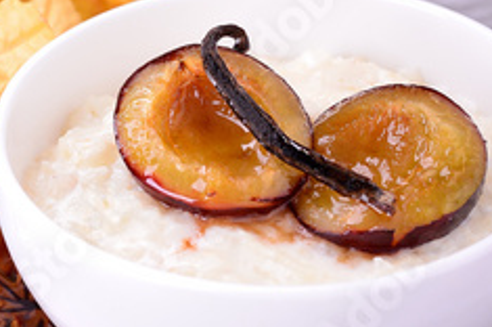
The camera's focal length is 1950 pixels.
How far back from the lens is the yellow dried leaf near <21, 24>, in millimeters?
480 mm
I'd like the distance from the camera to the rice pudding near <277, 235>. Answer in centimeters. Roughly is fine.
40 cm
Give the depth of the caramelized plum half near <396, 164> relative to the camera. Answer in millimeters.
412 mm
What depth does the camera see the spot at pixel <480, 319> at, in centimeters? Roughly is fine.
39 cm
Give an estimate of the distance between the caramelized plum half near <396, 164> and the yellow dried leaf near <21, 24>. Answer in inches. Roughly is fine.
5 in
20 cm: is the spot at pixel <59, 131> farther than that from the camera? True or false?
true
